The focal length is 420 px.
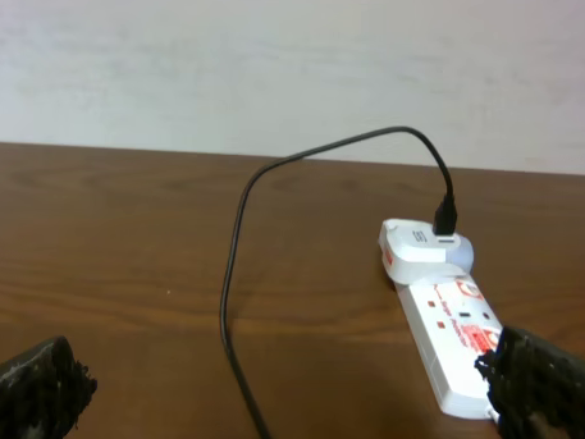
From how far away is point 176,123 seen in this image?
1.955 ft

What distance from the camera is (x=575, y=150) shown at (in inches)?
24.93

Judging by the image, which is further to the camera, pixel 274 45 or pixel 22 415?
pixel 274 45

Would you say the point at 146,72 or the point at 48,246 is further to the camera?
the point at 146,72

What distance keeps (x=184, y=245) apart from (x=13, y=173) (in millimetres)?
284

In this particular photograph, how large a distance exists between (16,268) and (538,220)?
54.9cm

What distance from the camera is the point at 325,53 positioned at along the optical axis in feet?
1.81

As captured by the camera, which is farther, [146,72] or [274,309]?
[146,72]

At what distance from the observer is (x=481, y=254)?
1.405ft

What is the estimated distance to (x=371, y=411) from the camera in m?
0.27

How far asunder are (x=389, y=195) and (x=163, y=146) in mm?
336

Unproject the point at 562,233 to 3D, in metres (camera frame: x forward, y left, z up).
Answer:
(0.475, -0.302, -0.016)

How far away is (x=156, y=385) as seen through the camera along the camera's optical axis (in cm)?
26.7

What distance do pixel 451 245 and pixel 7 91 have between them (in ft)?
1.99

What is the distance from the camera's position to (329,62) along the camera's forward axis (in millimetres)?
559

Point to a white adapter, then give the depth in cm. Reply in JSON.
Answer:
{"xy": [426, 245], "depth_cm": 33.7}

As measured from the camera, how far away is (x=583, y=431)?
0.232ft

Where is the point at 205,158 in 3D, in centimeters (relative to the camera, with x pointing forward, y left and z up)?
(58.7, 12.4, 8.7)
